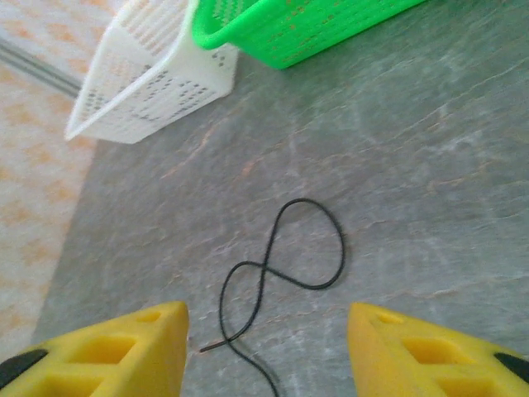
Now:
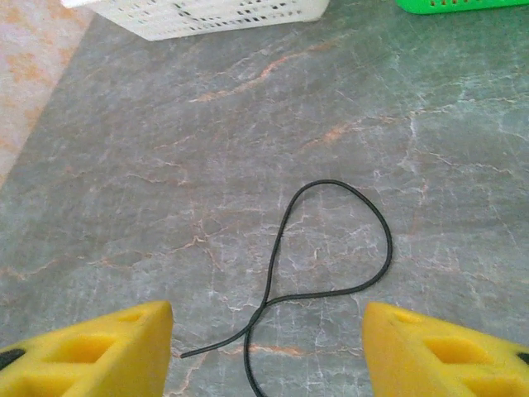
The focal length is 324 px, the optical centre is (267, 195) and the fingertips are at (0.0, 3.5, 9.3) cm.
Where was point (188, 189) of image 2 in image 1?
[166, 242]
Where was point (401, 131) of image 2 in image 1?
[285, 150]
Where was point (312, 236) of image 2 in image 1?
[243, 244]
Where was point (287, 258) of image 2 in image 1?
[230, 267]
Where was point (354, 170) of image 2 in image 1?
[261, 188]
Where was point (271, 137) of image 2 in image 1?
[212, 184]
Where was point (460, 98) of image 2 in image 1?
[315, 115]
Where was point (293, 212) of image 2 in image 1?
[230, 233]
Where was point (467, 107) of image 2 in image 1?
[320, 119]
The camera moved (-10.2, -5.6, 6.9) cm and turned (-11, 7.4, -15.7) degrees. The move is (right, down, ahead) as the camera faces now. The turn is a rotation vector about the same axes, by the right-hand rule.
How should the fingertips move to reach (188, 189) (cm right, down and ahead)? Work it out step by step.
Same point in image 1: (166, 242)
Lens distortion: small
With the camera's turn undone = (166, 242) rotated by (11, -7.4, 15.7) degrees = (118, 145)
Disparity in x = 118 - 188 = -70 px
Pixels from centre = 118 - 267 = -149 px
Depth = (focal length * move right - pixels from centre * move ahead) / disparity = (324 * (-10.2) - (-149) * 6.9) / (-70) = (-3304.8 - (-1028.1)) / (-70) = -2276.7 / (-70) = 32.5 cm
Right of the camera = (x - centre x) * depth / focal length = (188 - 267) * 32.5 / 324 = -7.9 cm
Down from the camera = (y - centre y) * depth / focal length = (189 - 195) * 32.5 / 324 = -0.6 cm
Offset = (right, down, depth) - fingertips = (-7.9, -0.6, 32.5) - (0.0, 3.5, 9.3) = (-7.9, -4.1, 23.2) cm
If I closed now, would that point be between the fingertips? no
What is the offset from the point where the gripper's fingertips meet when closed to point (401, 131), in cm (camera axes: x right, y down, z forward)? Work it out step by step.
Same point in image 1: (285, 150)
Lens distortion: small
With the camera's turn undone = (285, 150) rotated by (11, -7.4, 15.7) degrees = (264, 86)
Disparity in x = 264 - 401 = -137 px
Pixels from centre = 264 - 267 = -3 px
Depth = (focal length * move right - pixels from centre * move ahead) / disparity = (324 * (-10.2) - (-3) * 6.9) / (-137) = (-3304.8 - (-20.7)) / (-137) = -3284.1 / (-137) = 24.0 cm
Right of the camera = (x - centre x) * depth / focal length = (401 - 267) * 24.0 / 324 = 9.9 cm
Down from the camera = (y - centre y) * depth / focal length = (131 - 195) * 24.0 / 324 = -4.7 cm
Offset = (right, down, depth) - fingertips = (9.9, -4.7, 24.0) - (0.0, 3.5, 9.3) = (9.9, -8.2, 14.7) cm
If I closed now, would that point be between the fingertips? no
